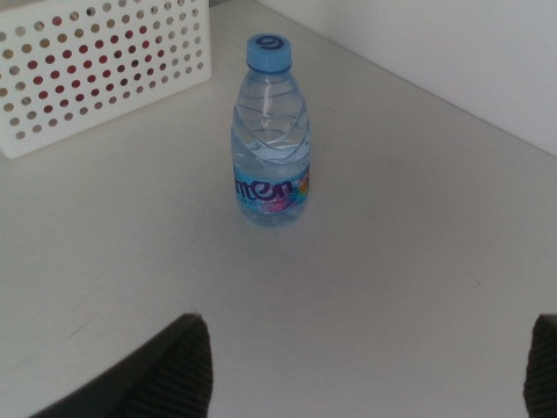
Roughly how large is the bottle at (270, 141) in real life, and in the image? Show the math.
Physical size: about 16.1 cm
Endpoints: (270, 34), (270, 225)
Size in the image = 225 - 34 = 191 px
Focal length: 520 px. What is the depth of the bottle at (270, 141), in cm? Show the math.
Distance from the camera = focal length * physical size / size in the image = 520 * 16.1 / 191 = 43.8 cm
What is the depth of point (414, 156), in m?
0.57
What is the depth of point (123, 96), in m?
0.55
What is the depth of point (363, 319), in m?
0.41
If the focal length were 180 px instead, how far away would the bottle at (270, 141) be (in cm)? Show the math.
Distance from the camera = focal length * physical size / size in the image = 180 * 16.1 / 191 = 15.2 cm
